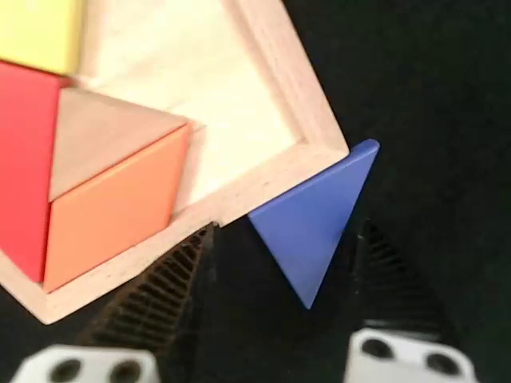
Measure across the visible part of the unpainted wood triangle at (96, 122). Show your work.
Actual size ≈ 2.4 cm
Opposite edges: (78, 89), (118, 160)
Apparent size = √((118 − 78)² + (160 − 89)²) = 81 px
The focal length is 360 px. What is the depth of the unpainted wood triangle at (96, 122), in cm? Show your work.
Depth = focal length × actual size / apparent size = 360 × 2.4 / 81 = 10.7 cm
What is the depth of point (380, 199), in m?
0.133
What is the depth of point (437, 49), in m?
0.116
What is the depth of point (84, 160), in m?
0.113
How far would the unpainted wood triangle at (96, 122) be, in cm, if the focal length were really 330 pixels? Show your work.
Depth = focal length × actual size / apparent size = 330 × 2.4 / 81 = 9.8 cm
